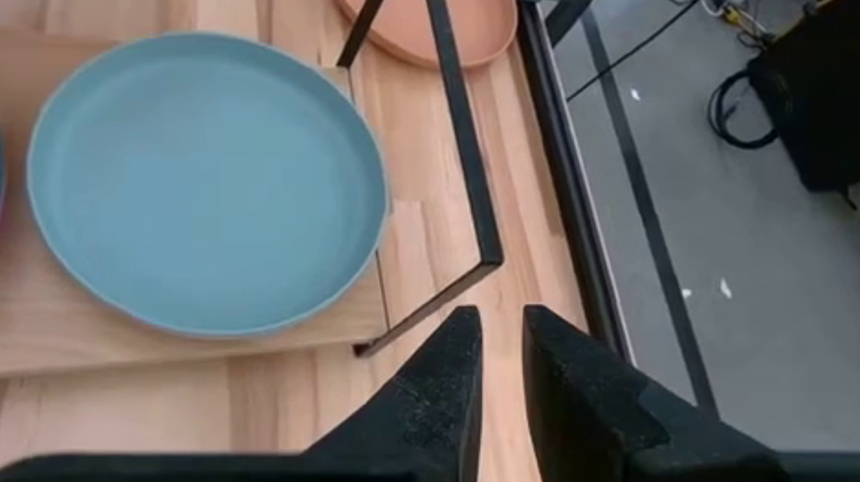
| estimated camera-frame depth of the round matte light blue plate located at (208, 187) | 34 cm. |
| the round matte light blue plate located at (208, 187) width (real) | 18 cm. |
